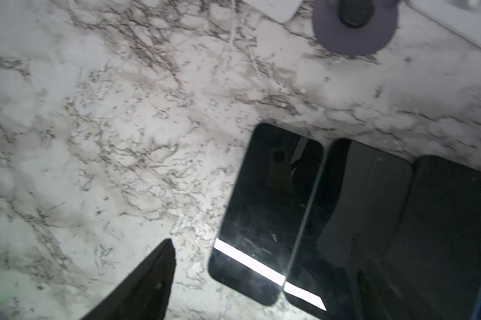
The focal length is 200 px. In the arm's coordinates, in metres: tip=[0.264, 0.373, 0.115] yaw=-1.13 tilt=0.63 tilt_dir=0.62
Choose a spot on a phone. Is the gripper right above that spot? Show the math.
Phone: at (256, 242)
Spot straight below the gripper: (262, 211)
Gap right in the image ≈ -0.007 m
Gap up in the image ≈ -0.026 m
Image right, in the arm's axes = (cos(yaw), sin(yaw)) = (cos(-1.13), sin(-1.13)) = (0.427, -0.904)
Image up, in the arm's axes = (-sin(yaw), cos(yaw)) = (0.904, 0.427)
Move = gap right × image right + gap up × image up = -0.007 × (0.427, -0.904) + (-0.026) × (0.904, 0.427) = (-0.026, -0.005) m
Goal = tip + move = (0.264, 0.373) + (-0.026, -0.005) = (0.238, 0.368) m
Distance to move = √((-0.026)² + (-0.005)²) = 0.026 m
Lined up (within 0.02 m)? 0.026 ≥ 0.02, so no
